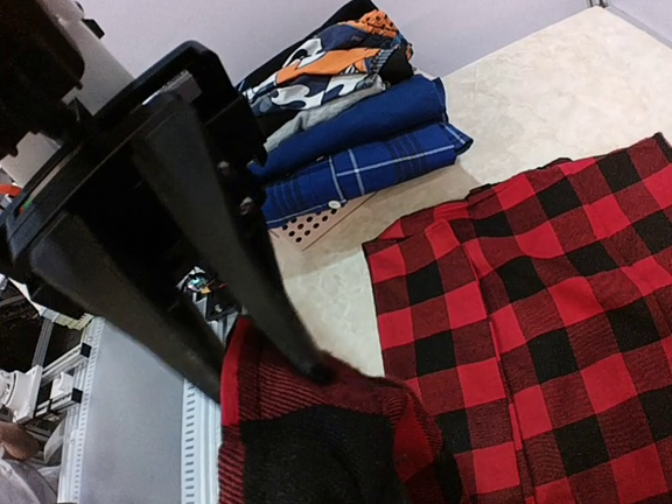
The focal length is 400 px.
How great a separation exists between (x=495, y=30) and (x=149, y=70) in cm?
65.3

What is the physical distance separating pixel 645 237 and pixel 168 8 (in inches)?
26.85

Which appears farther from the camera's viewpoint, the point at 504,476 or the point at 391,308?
the point at 391,308

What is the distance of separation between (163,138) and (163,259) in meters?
0.05

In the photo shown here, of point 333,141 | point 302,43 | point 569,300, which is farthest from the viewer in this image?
point 302,43

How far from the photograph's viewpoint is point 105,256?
9.0 cm

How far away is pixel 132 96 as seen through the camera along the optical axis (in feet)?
0.35

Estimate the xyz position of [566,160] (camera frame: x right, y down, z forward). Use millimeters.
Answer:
(250, -100, 375)

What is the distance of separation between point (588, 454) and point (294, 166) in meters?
0.38

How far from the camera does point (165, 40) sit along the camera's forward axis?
531mm

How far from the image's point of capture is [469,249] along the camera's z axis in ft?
1.24

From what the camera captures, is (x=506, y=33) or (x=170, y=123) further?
(x=506, y=33)

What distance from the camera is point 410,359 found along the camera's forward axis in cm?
36.7

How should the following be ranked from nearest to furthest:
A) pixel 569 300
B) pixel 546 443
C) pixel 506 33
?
pixel 546 443 < pixel 569 300 < pixel 506 33

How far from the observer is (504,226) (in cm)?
38.6

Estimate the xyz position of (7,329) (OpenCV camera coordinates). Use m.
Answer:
(-2.743, 0.639, 2.495)

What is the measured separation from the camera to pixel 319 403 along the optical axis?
78mm

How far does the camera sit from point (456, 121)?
1.694ft

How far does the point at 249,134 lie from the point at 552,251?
1.011 feet

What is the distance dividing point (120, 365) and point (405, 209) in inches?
23.27

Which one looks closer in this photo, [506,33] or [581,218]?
[581,218]

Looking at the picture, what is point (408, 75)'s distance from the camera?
0.41m

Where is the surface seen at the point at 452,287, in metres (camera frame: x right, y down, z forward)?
(0.114, 0.035, 0.381)
